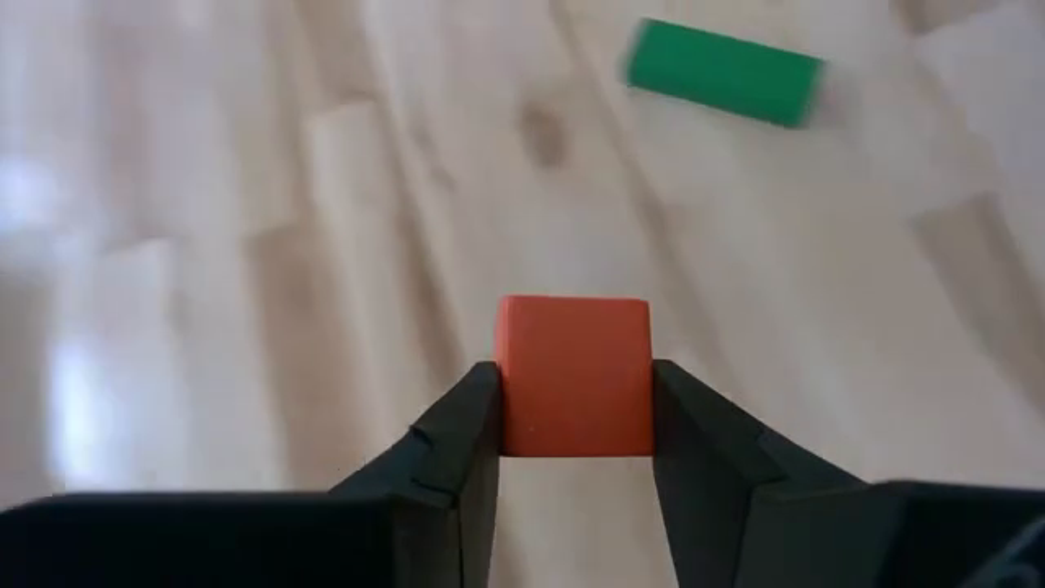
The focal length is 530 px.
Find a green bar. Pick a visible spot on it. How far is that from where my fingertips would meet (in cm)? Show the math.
Where the fingertips would meet: pixel (575, 391), depth ≈ 11.0 cm
Green bar: pixel (748, 79), depth ≈ 21.1 cm
Ahead = object depth − fingertip depth = 21.1 − 11.0 = 10.1 cm
Right of the fingertips ≈ 7.9 cm
Down from the fingertips ≈ -10.7 cm
Total distance = √(ahead² + right² + down²) = √(10.1² + 7.9² + (-10.7)²) = 16.7 cm
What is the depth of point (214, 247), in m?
0.253
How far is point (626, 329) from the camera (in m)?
0.102
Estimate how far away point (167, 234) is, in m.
0.260
